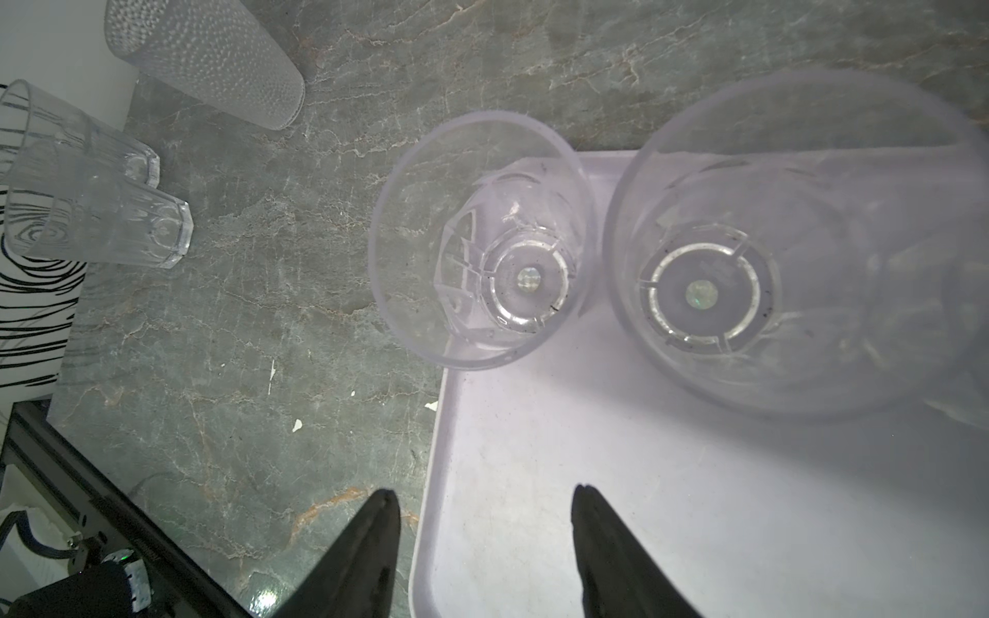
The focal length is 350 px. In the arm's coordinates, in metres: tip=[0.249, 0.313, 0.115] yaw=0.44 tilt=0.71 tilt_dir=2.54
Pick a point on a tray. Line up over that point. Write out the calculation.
Tray: pixel (784, 518)
Spot straight below the gripper: (557, 429)
Error right in the picture ~ 0.097 m
Error up in the picture ~ -0.029 m
Picture right, in the arm's axes = (cos(yaw), sin(yaw)) = (cos(0.44), sin(0.44)) = (0.905, 0.426)
Picture up, in the arm's axes = (-sin(yaw), cos(yaw)) = (-0.426, 0.905)
Move = error right * picture right + error up * picture up = 0.097 * (0.905, 0.426) + (-0.029) * (-0.426, 0.905) = (0.100, 0.015) m
Target = tip + move = (0.249, 0.313) + (0.100, 0.015) = (0.349, 0.328) m
Length of the move = sqrt(0.100**2 + 0.015**2) = 0.101 m
Lined up before the move (within 0.02 m)? 0.101 >= 0.02, so no
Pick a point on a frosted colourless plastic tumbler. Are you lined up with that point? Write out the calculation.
Frosted colourless plastic tumbler: pixel (527, 241)
Spot straight below the gripper: (557, 429)
Error right in the picture ~ -0.014 m
Error up in the picture ~ 0.100 m
Picture right, in the arm's axes = (cos(yaw), sin(yaw)) = (cos(0.44), sin(0.44)) = (0.905, 0.426)
Picture up, in the arm's axes = (-sin(yaw), cos(yaw)) = (-0.426, 0.905)
Move = error right * picture right + error up * picture up = -0.014 * (0.905, 0.426) + 0.100 * (-0.426, 0.905) = (-0.055, 0.085) m
Target = tip + move = (0.249, 0.313) + (-0.055, 0.085) = (0.194, 0.398) m
Length of the move = sqrt((-0.055)**2 + 0.085**2) = 0.101 m
Lined up (within 0.02 m)? 0.101 >= 0.02, so no
